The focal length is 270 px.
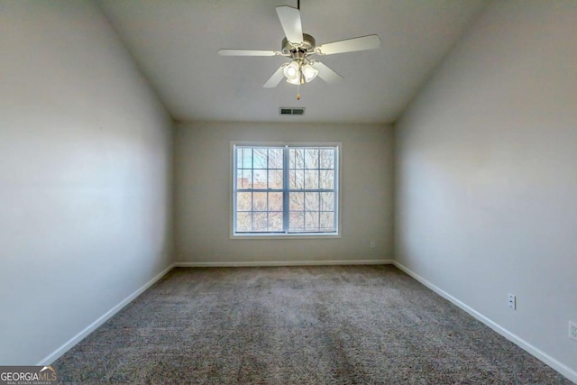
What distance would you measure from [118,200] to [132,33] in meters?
1.73

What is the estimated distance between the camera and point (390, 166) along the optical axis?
4570 mm

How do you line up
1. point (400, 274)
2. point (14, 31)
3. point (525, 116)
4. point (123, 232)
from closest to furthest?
point (14, 31) < point (525, 116) < point (123, 232) < point (400, 274)

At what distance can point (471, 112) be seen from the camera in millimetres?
2707

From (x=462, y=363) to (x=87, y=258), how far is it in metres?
3.09

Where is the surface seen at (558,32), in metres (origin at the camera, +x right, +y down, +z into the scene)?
(1.91, -1.13, 1.87)

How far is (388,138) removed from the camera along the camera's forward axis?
4574mm

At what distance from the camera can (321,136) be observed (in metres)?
4.53

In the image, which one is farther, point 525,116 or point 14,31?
point 525,116

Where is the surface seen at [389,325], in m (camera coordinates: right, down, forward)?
(0.93, 1.23, 2.46)

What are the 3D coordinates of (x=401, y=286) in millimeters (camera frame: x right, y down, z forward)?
(1492, 1237, 3496)

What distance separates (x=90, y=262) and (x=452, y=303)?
3.67 meters

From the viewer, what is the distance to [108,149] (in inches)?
103

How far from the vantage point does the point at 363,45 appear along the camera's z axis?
1.97m

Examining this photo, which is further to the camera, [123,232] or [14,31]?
[123,232]

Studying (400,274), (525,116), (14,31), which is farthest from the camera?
(400,274)

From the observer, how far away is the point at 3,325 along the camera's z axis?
1.58 metres

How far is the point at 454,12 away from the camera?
2549 mm

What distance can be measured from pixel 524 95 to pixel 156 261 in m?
4.43

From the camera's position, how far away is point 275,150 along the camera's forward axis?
15.0 feet

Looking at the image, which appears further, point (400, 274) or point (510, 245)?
point (400, 274)

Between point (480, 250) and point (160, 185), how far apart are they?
397cm

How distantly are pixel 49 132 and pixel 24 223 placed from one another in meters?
0.66
